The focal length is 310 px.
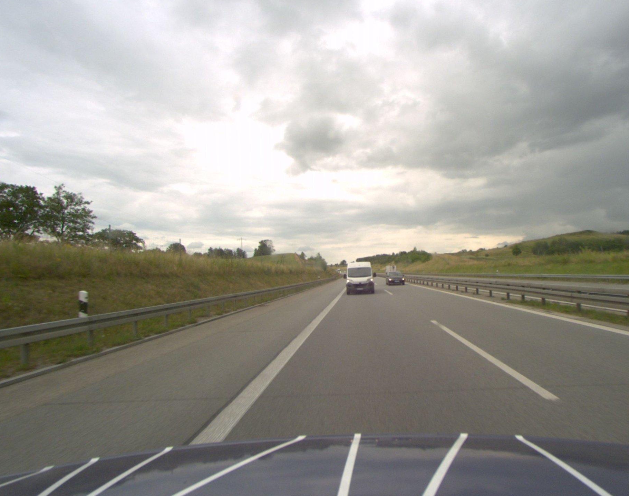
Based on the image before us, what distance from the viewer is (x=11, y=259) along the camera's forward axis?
1008 cm

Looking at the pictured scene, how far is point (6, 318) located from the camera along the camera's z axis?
7962 millimetres

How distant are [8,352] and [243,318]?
796 cm

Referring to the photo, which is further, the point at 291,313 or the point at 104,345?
the point at 291,313

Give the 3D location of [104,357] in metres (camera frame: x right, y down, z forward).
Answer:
(-4.47, 2.42, 7.36)

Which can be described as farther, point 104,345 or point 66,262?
point 66,262

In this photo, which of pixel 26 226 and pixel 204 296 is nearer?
pixel 204 296

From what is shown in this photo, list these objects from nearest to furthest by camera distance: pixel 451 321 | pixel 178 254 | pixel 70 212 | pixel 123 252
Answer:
pixel 451 321, pixel 123 252, pixel 178 254, pixel 70 212

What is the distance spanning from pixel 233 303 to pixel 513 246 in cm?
5978

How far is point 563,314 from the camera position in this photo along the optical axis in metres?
9.09

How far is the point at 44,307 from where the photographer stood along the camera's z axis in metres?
9.06

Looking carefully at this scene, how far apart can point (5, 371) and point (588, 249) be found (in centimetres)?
4504

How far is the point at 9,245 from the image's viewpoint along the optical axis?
11.1 meters

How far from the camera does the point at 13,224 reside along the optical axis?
38571mm

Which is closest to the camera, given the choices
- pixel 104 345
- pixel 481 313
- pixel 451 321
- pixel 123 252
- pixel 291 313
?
pixel 104 345

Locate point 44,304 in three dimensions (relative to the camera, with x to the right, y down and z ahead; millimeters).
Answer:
(-6858, 1536, 9130)

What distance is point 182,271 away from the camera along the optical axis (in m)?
17.4

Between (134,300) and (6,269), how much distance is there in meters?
3.29

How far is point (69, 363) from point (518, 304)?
1432 centimetres

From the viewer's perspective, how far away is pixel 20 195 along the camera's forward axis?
39.3 metres

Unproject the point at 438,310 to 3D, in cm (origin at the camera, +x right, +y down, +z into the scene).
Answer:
(504, 252, 1193)

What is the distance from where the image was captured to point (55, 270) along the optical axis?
10.8m

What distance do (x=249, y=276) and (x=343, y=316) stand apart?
50.7 feet
